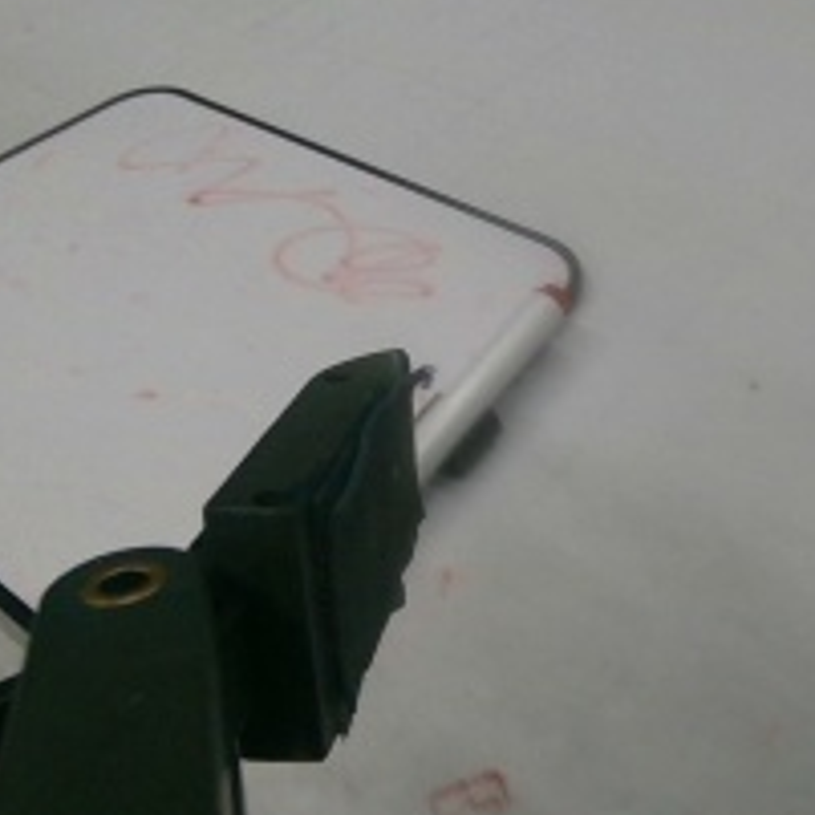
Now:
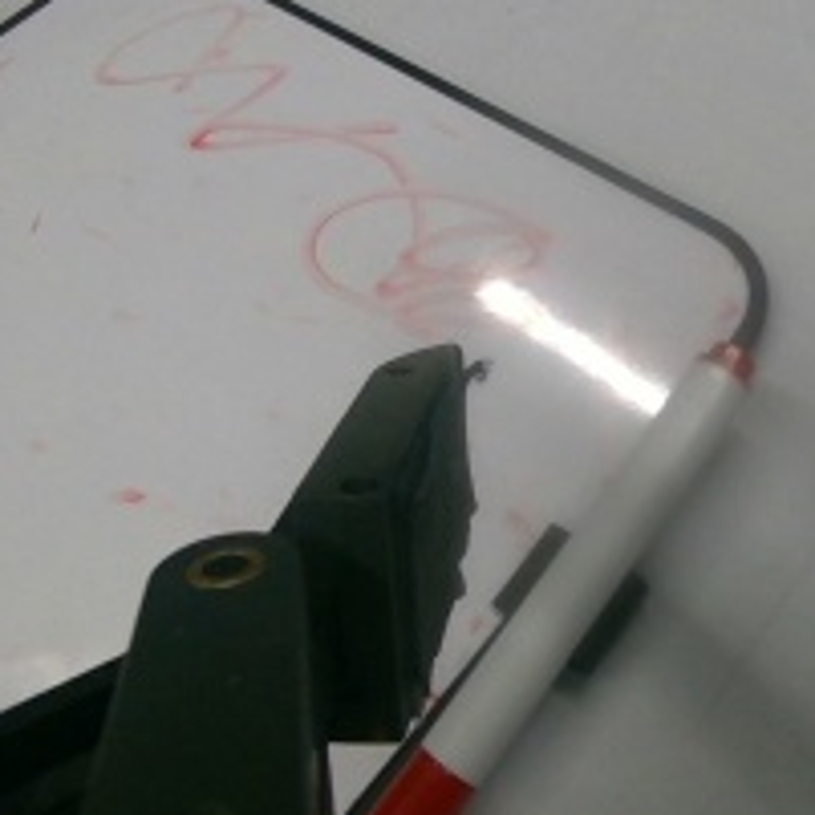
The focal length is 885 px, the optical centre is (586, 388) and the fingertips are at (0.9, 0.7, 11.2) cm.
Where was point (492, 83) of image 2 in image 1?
[404, 168]
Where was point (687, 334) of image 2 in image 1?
[529, 294]
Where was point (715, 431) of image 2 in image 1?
[542, 337]
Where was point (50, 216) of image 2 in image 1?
[82, 243]
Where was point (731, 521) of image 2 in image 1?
[555, 395]
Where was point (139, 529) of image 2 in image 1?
[156, 414]
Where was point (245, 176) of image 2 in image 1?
[228, 219]
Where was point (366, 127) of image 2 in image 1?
[316, 192]
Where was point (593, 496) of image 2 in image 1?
[466, 363]
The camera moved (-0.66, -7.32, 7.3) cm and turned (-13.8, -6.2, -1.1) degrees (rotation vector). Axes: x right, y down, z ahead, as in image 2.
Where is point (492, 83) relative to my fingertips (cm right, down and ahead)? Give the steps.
In image 1: (404, 168)
Lens distortion: small
Corrected for the turn = (404, 168) rotated by (13.8, 6.2, 1.1) degrees = (497, -75)
Parallax in y = -75 - 83 = -158 px
Pixels from centre = -75 - 388 = -463 px
Depth = (focal length * move down - pixels from centre * move ahead) / parallax = (885 * (-7.32) - (-463) * 7.3) / (-158) = (-6478.2 - (-3379.9)) / (-158) = -3098.3 / (-158) = 19.6 cm
Right of the camera = (x - centre x) * depth / focal length = (492 - 586) * 19.6 / 885 = -2.1 cm
Down from the camera = (y - centre y) * depth / focal length = (83 - 388) * 19.6 / 885 = -6.8 cm
Offset = (right, down, depth) - fingertips = (-2.1, -6.8, 19.6) - (0.9, 0.7, 11.2) = (-3.0, -7.5, 8.4) cm
Between the fingers? no
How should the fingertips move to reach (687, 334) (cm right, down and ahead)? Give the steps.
In image 1: (529, 294)
Lens distortion: small
Corrected for the turn = (529, 294) rotated by (13.8, 6.2, 1.1) degrees = (629, 68)
Parallax in y = 68 - 334 = -266 px
Pixels from centre = 68 - 388 = -320 px
Depth = (focal length * move down - pixels from centre * move ahead) / parallax = (885 * (-7.32) - (-320) * 7.3) / (-266) = (-6478.2 - (-2336)) / (-266) = -4142.2 / (-266) = 15.6 cm
Right of the camera = (x - centre x) * depth / focal length = (687 - 586) * 15.6 / 885 = 1.8 cm
Down from the camera = (y - centre y) * depth / focal length = (334 - 388) * 15.6 / 885 = -1.0 cm
Offset = (right, down, depth) - fingertips = (1.8, -1.0, 15.6) - (0.9, 0.7, 11.2) = (0.9, -1.7, 4.4) cm
Between the fingers? no
